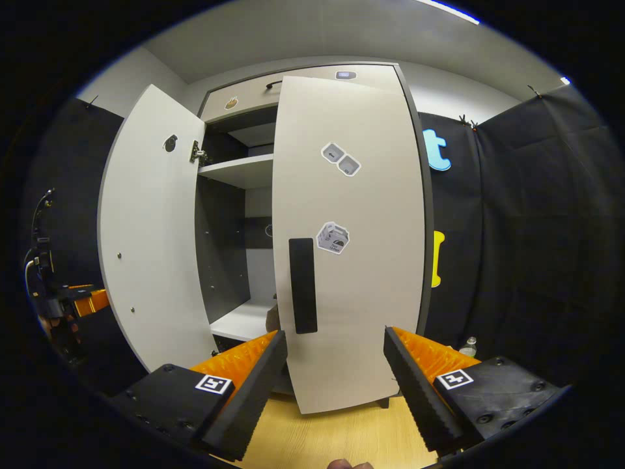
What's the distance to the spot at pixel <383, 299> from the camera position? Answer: around 335 millimetres
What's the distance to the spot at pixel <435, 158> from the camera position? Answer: around 918 millimetres
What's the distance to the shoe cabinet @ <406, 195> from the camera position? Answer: around 331 millimetres
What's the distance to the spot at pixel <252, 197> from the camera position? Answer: around 716 millimetres
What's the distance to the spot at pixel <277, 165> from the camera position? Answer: around 338 millimetres
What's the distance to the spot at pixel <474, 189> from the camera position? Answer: around 904 millimetres
